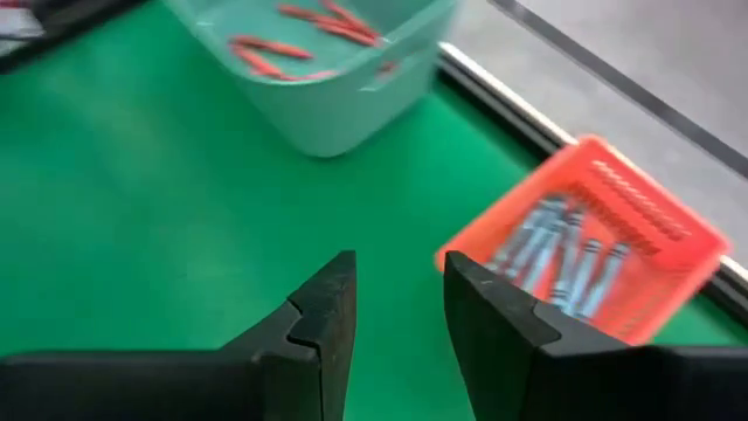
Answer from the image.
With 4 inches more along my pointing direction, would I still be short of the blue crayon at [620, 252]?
yes
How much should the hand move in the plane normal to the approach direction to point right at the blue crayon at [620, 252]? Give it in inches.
right 7.0, down 3.0
